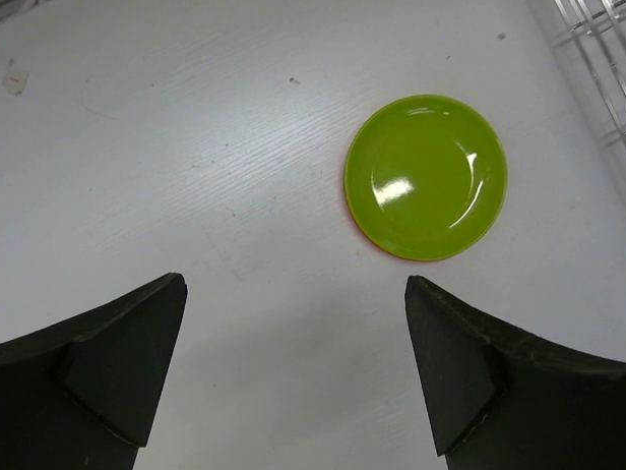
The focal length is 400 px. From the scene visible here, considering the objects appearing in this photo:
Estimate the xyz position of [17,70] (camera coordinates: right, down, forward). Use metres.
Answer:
(-0.280, -0.155, 0.371)

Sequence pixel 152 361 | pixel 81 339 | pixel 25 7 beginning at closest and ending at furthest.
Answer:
1. pixel 81 339
2. pixel 152 361
3. pixel 25 7

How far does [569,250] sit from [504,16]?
0.237m

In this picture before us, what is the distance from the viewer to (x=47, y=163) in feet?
1.233

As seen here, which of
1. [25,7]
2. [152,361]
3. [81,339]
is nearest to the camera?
[81,339]

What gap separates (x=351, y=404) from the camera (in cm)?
39.5

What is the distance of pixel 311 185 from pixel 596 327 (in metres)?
0.319

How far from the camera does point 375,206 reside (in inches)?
14.88

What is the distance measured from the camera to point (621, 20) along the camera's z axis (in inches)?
15.29

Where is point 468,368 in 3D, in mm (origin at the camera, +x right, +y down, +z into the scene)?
(35, 30, 89)

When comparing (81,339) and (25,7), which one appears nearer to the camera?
(81,339)

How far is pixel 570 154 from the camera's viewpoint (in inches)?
15.45

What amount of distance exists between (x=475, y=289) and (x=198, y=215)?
28.0 cm

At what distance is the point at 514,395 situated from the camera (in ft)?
0.229

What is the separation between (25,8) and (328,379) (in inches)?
17.97

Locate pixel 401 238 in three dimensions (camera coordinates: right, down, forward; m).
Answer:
(0.084, 0.003, 0.380)

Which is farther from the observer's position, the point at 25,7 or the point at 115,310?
the point at 25,7

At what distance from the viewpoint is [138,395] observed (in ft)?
0.363

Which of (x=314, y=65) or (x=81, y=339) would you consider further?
(x=314, y=65)

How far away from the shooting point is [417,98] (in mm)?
365

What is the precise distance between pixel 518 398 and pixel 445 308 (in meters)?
0.038

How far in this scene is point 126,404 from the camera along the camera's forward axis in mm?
104

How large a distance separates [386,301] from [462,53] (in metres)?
0.251
